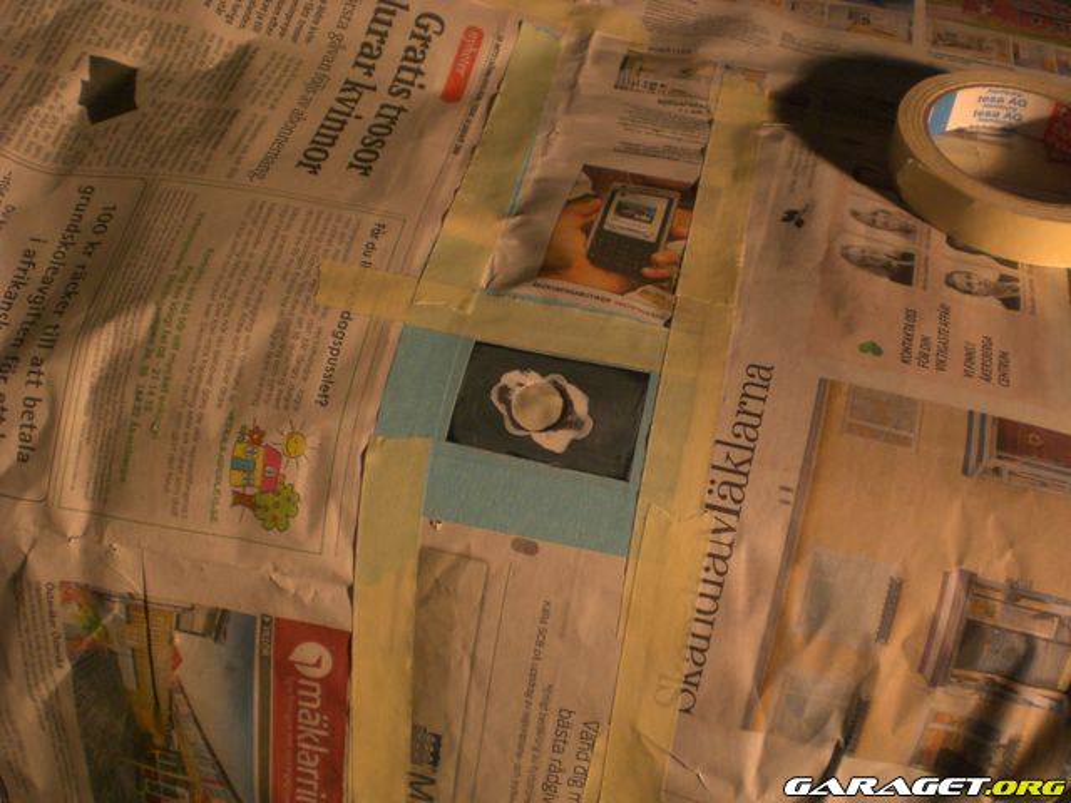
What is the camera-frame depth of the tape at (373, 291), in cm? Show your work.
Edge pixels: (317, 282), (413, 300)
Physical size parallel to the image plane ≈ 3.1 cm
Size in pixels = sqrt((413 - 317)^2 + (300 - 282)^2) = 98 px
Focal length ≈ 1180 px
Distance = focal length * physical size / size in pixels = 1180 * 3.1 / 98 = 37.3 cm
